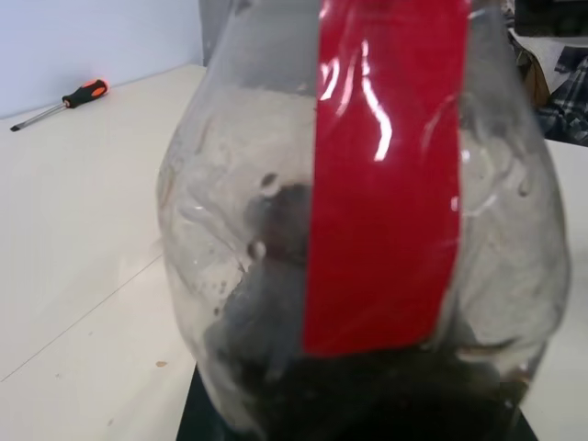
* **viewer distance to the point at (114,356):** 22.9 cm
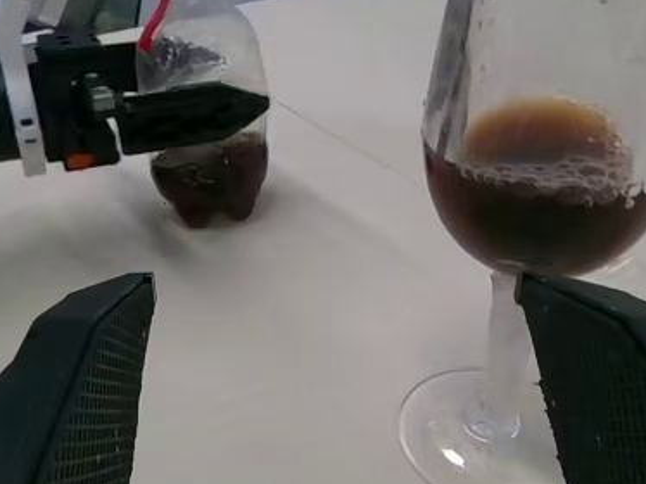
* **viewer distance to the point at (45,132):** 31.2 cm
